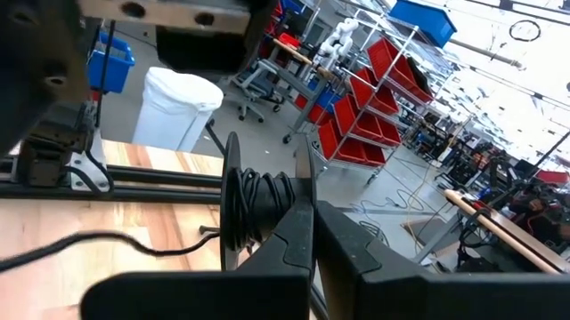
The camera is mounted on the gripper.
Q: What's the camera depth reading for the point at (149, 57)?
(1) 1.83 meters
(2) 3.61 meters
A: 2
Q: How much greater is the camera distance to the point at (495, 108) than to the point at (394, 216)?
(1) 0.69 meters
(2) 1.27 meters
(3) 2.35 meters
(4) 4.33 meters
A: 2
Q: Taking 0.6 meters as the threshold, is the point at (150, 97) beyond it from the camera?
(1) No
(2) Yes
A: 2
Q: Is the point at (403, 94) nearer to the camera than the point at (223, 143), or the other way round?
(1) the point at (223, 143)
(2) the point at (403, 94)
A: 1
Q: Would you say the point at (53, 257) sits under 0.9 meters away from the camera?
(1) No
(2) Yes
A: 2
